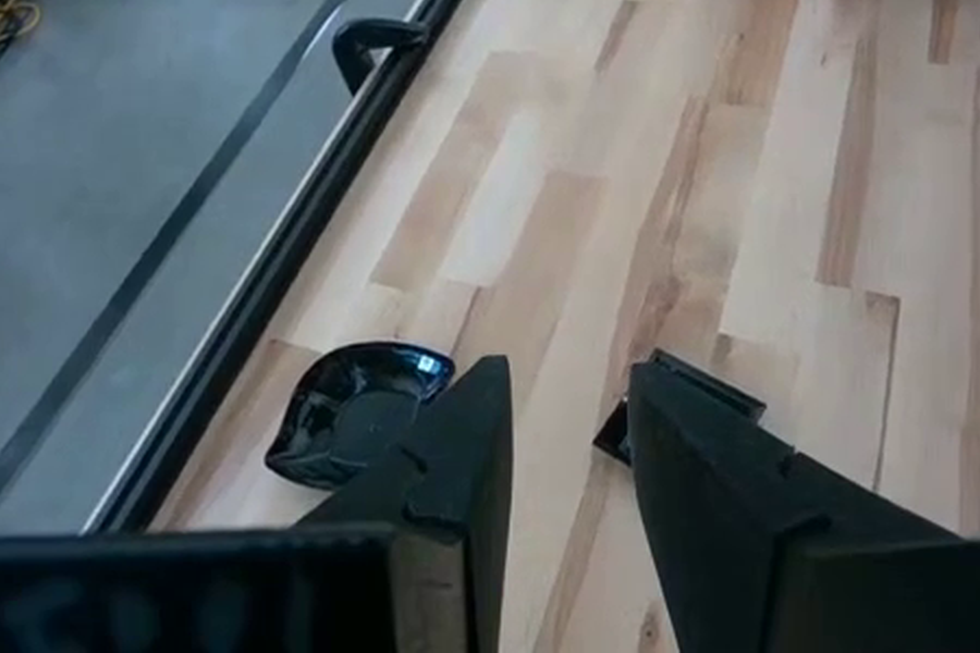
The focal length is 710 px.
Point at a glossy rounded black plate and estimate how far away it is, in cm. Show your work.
Location: (362, 392)
Opposite edges: (287, 477), (409, 344)
Size in the image = √((409 − 287)² + (477 − 344)²) = 180 px
Real size ≈ 9.4 cm
Depth = focal length × real size / size in the image = 710 × 9.4 / 180 = 37.1 cm
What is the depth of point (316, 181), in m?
0.500
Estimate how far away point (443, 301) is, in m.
0.438
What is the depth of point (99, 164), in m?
2.007
